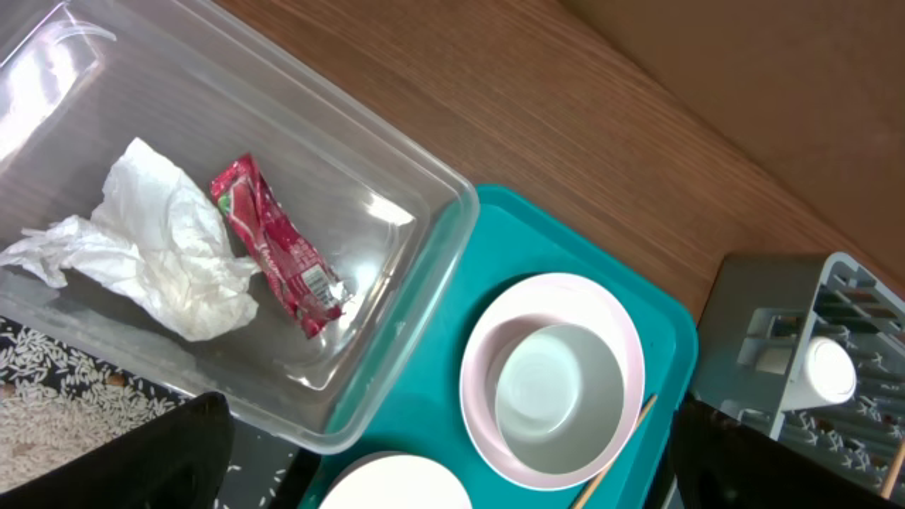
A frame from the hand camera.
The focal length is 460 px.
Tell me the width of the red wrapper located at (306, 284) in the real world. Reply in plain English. Roughly 3.4 centimetres.
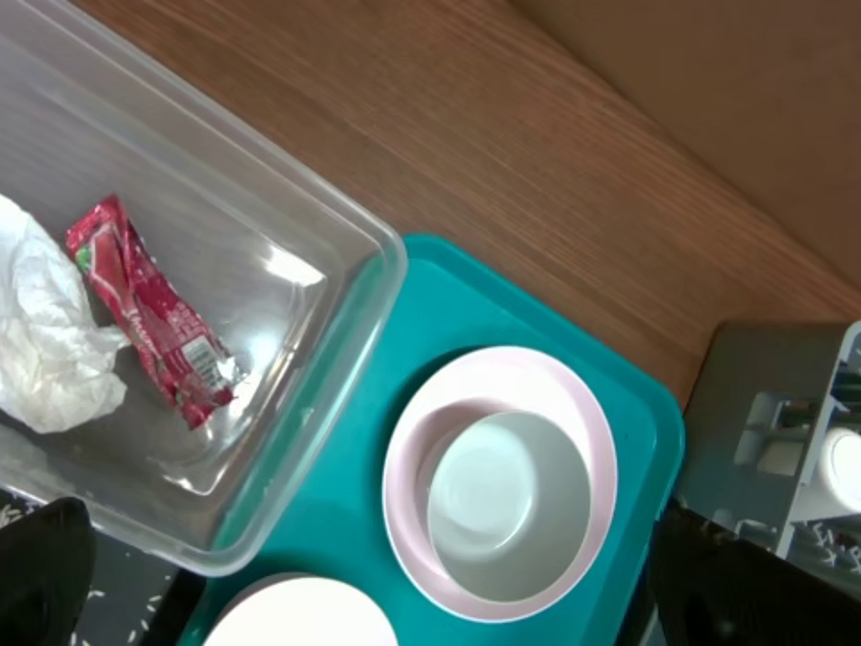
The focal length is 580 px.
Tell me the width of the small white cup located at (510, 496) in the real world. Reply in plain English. Roughly 11.4 centimetres.
